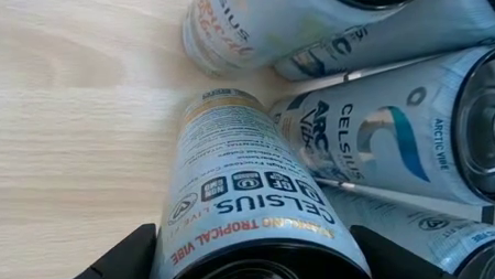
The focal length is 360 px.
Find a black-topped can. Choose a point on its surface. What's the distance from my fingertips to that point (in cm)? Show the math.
Where the fingertips would meet: at (258, 243), depth ≈ 10.9 cm
Black-topped can: at (446, 127), depth ≈ 11.7 cm
Ahead = object depth - fingertip depth = 11.7 - 10.9 = 0.8 cm
Right of the fingertips ≈ 6.3 cm
Down from the fingertips ≈ -3.7 cm
Straight-line distance = √(ahead² + right² + down²) = √(0.8² + 6.3² + (-3.7)²) = 7.3 cm
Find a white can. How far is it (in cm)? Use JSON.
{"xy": [253, 21], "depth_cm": 13.4}
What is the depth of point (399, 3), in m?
0.103
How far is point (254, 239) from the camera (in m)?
0.070
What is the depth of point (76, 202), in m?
0.225
